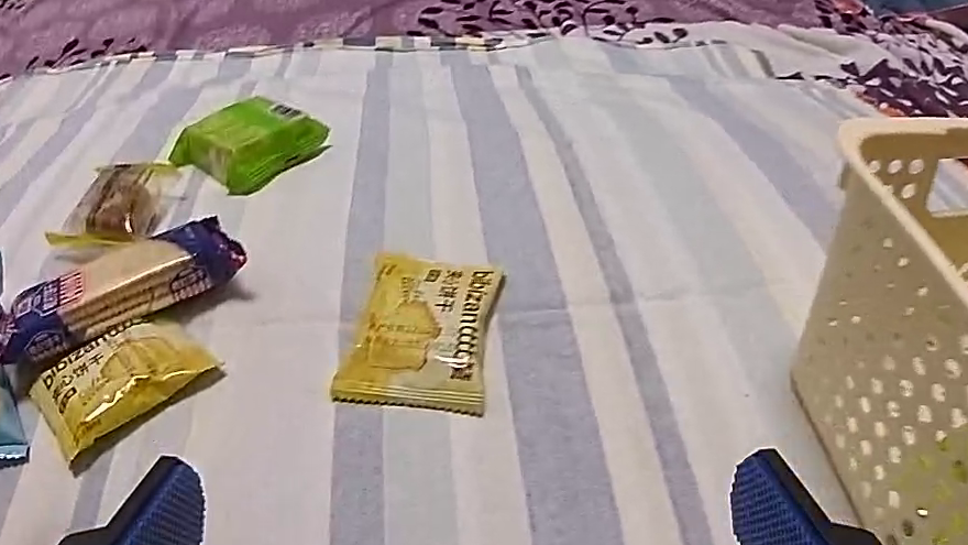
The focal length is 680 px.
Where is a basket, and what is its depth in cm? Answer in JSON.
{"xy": [955, 454], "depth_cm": 14.6}
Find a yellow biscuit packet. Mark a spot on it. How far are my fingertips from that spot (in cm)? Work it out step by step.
Where the fingertips would meet: pixel (473, 455), depth ~ 12.9 cm
Yellow biscuit packet: pixel (424, 324), depth ~ 25.6 cm
Ahead = object depth - fingertip depth = 25.6 - 12.9 = 12.7 cm
Right of the fingertips ~ -1.8 cm
Down from the fingertips ~ -1.5 cm
Straight-line distance = sqrt(ahead**2 + right**2 + down**2) = sqrt(12.7**2 + (-1.8)**2 + (-1.5)**2) = 12.9 cm
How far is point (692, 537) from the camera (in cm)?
20.0
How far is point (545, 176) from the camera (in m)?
0.359
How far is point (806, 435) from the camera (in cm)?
22.6
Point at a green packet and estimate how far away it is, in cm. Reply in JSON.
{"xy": [252, 140], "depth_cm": 35.1}
